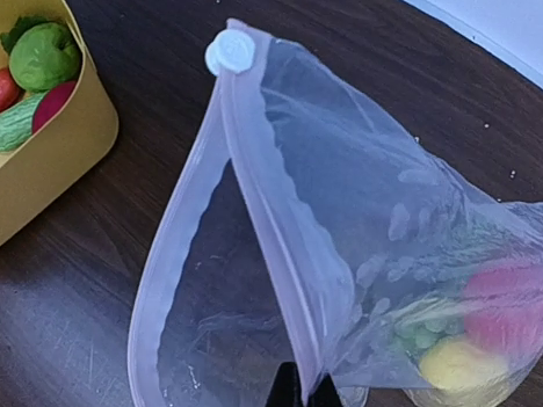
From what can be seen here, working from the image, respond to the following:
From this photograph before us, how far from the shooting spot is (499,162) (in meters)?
0.360

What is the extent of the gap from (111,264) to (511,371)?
39.3cm

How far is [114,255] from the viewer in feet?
1.170

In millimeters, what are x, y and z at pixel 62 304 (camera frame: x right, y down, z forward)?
(-208, 102, 347)

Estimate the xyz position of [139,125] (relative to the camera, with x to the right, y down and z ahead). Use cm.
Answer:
(-13.7, -7.8, 38.7)

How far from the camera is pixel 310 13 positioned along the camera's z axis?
41.2 cm

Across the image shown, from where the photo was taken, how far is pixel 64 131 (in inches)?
11.20

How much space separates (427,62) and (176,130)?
28.0cm

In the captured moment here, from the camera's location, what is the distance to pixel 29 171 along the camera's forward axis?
0.941 ft

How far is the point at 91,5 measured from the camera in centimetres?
43.5

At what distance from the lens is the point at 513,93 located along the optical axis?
0.379 metres

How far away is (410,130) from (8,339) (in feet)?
1.550

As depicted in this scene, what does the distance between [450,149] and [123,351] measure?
14.72 inches

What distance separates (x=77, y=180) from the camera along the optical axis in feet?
1.234

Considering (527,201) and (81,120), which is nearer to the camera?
(81,120)

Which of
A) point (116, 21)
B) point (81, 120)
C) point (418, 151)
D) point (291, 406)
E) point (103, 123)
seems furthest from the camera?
point (116, 21)

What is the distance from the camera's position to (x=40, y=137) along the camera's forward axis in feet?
0.875

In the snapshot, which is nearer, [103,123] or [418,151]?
[103,123]

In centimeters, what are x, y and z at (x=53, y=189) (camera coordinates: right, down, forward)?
(-20.9, -1.0, 34.0)

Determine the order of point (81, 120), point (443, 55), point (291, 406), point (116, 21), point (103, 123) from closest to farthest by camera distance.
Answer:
point (291, 406)
point (81, 120)
point (103, 123)
point (443, 55)
point (116, 21)

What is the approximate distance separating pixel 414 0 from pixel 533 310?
37.8cm

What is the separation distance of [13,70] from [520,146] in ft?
1.823
